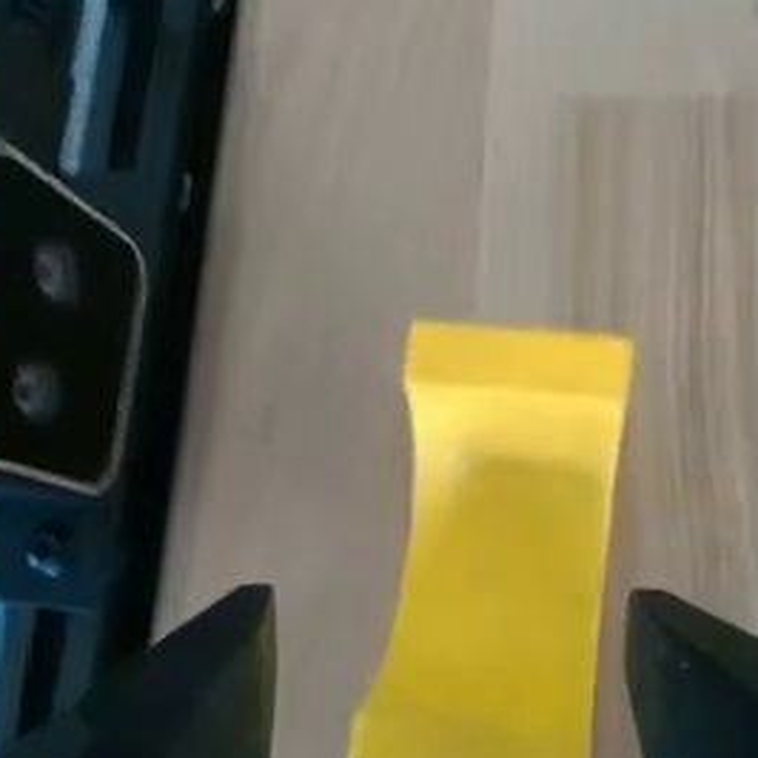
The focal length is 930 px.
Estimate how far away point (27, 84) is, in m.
0.145
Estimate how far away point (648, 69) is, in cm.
14.9
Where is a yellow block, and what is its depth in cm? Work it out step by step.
Position in the image: (474, 710)
Edges: (409, 558), (602, 578)
Apparent size = sqrt((602 - 409)**2 + (578 - 558)**2) = 194 px
Physical size ~ 2.6 cm
Distance from the camera = focal length * physical size / apparent size = 930 * 2.6 / 194 = 12.5 cm
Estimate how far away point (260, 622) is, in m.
0.091
